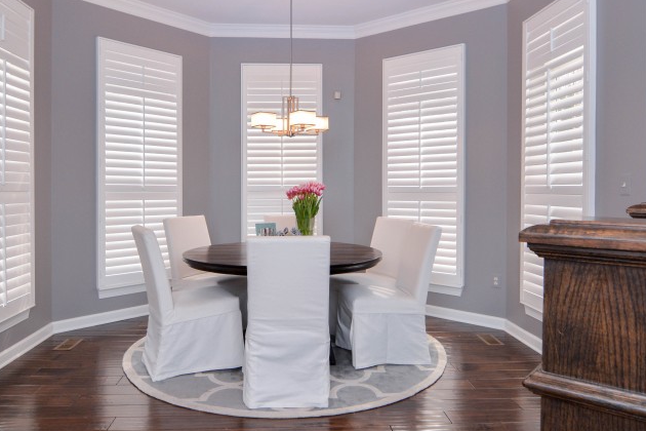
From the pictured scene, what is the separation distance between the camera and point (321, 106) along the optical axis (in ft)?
17.1

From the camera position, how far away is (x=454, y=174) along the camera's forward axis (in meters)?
4.65

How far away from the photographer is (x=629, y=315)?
63cm

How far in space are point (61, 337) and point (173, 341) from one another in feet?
4.83

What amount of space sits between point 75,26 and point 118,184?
4.39 feet

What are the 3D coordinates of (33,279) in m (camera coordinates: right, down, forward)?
(-2.14, 0.47, 3.81)

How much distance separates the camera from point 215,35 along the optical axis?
16.8ft

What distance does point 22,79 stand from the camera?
358 centimetres

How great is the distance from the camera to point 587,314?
2.14 feet

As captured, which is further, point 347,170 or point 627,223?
point 347,170

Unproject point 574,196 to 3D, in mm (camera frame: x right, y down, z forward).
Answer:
(1638, -127, 3444)

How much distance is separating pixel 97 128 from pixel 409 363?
3105 mm

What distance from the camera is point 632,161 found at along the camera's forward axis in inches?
115

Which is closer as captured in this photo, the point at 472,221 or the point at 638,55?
the point at 638,55

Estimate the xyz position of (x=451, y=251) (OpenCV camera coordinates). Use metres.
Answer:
(1.14, 0.32, 4.68)

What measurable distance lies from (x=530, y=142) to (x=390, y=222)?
4.00 ft

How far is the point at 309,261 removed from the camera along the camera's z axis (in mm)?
2715

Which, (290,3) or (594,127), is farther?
(290,3)

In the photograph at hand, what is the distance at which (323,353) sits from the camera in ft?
9.38

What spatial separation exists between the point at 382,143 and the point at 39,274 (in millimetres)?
3177

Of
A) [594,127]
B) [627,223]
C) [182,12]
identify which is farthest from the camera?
[182,12]

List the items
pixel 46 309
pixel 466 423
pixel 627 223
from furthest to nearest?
pixel 46 309
pixel 466 423
pixel 627 223

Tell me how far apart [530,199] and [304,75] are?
249 centimetres
